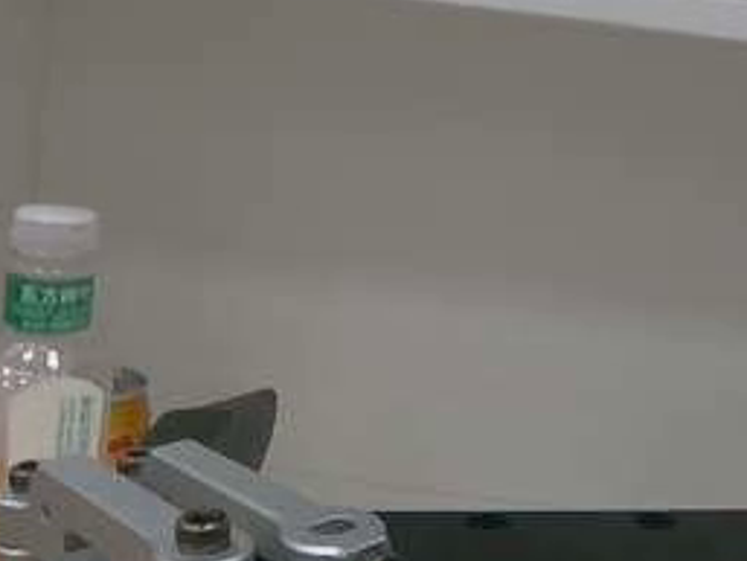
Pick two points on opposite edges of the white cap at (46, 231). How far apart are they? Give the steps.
True size ≈ 4.0 cm
Edges: (10, 231), (97, 231)
Apparent size = 97 - 10 = 87 px
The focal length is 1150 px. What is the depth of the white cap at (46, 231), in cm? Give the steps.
Depth = focal length * true size / apparent size = 1150 * 4.0 / 87 = 52.9 cm
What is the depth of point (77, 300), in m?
0.557
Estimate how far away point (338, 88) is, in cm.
76.1
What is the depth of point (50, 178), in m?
0.770
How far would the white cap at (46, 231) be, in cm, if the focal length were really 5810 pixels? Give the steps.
Depth = focal length * true size / apparent size = 5810 * 4.0 / 87 = 267.1 cm
